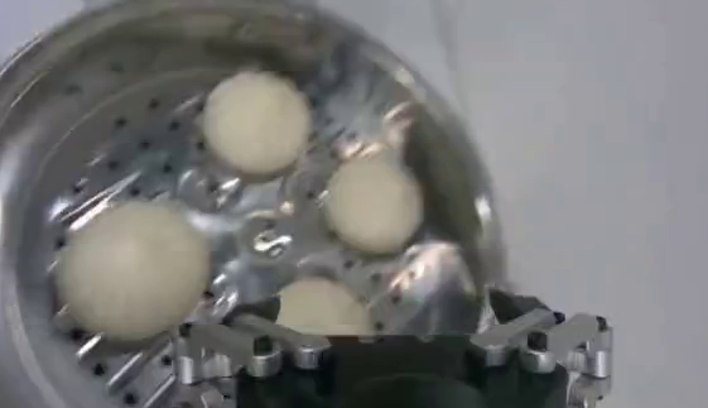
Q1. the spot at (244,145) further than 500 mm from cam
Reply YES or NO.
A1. NO.

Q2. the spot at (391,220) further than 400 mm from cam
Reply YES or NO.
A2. NO.

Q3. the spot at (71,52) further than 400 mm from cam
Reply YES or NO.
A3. NO.

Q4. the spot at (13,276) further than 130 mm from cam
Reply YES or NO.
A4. YES.

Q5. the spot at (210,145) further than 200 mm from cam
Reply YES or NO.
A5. YES.

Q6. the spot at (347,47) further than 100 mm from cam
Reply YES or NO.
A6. YES.

